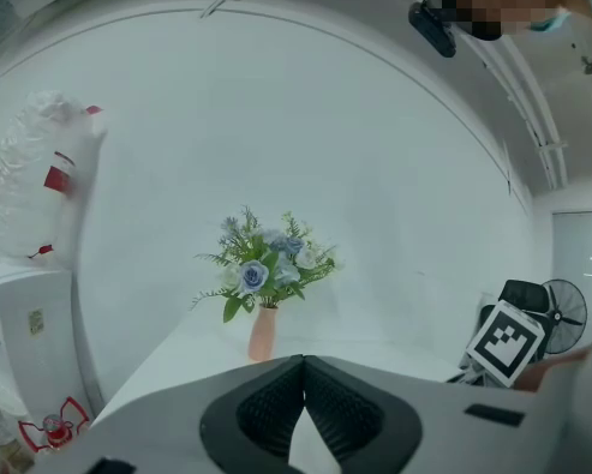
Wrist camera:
1. Checking: how far is the spot at pixel (x=346, y=249) from my camera right now? Give it in inches. Use a full sentence.
In this image, the depth of the spot at pixel (x=346, y=249) is roughly 23.2 inches.
2. Checking: how far is the spot at pixel (x=280, y=378) from my camera right now? Give it in inches. Use a full sentence.
In this image, the depth of the spot at pixel (x=280, y=378) is roughly 2.8 inches.
3. Checking: how far is the spot at pixel (x=241, y=335) from my camera right now? Give it in inches. Use a full sentence.
In this image, the depth of the spot at pixel (x=241, y=335) is roughly 18.6 inches.
4. Checking: how far is the spot at pixel (x=327, y=291) from my camera right now? Give it in inches. Use a full sentence.
In this image, the depth of the spot at pixel (x=327, y=291) is roughly 22.1 inches.
5. Checking: how far is the spot at pixel (x=196, y=121) from my camera right now? Give it in inches. Use a full sentence.
In this image, the depth of the spot at pixel (x=196, y=121) is roughly 20.1 inches.
6. Checking: how far is the spot at pixel (x=440, y=367) from my camera right now? Give it in inches. Use a full sentence.
In this image, the depth of the spot at pixel (x=440, y=367) is roughly 15.6 inches.
7. distance from camera to the spot at pixel (x=135, y=239)? Give it in inches. Use a full sentence.
The camera's distance to the spot at pixel (x=135, y=239) comes out to 17.3 inches.
